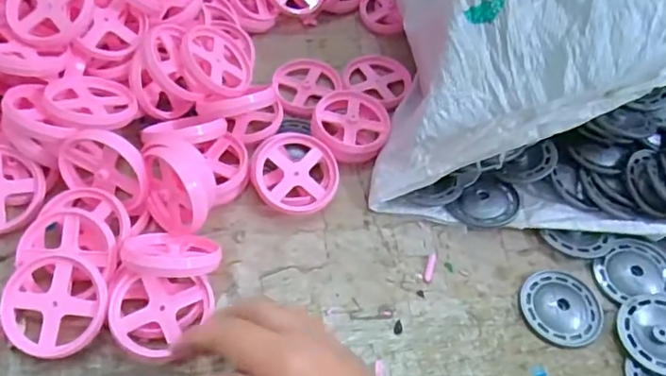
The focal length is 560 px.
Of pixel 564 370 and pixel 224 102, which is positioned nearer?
pixel 564 370

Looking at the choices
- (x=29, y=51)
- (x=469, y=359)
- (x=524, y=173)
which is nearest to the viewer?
(x=469, y=359)

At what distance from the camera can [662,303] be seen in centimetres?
40.0

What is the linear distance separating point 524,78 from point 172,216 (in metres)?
0.28

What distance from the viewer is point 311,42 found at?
0.56 meters

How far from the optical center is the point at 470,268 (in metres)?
0.42

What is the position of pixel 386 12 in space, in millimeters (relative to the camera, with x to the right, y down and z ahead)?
(55, -181, 580)

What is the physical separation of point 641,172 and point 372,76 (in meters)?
0.24

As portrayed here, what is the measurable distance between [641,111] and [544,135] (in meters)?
0.12

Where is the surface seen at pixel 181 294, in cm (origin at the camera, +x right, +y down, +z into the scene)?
(-10.0, 7.0, 37.1)

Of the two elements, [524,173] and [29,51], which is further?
[524,173]

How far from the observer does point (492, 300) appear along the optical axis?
40.4cm

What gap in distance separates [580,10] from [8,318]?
1.474ft

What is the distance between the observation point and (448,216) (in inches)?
17.28

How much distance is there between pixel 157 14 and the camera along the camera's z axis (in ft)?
1.58

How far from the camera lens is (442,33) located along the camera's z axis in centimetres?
42.0

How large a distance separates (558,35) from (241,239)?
28.3 centimetres

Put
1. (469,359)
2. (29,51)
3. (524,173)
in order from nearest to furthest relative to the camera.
(469,359)
(29,51)
(524,173)

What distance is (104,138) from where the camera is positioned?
38.6cm

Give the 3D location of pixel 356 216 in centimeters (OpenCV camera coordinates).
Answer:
(1.8, 2.3, 44.1)

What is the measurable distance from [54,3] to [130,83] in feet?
0.27

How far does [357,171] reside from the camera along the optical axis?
18.39 inches

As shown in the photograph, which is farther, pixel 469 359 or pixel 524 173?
pixel 524 173
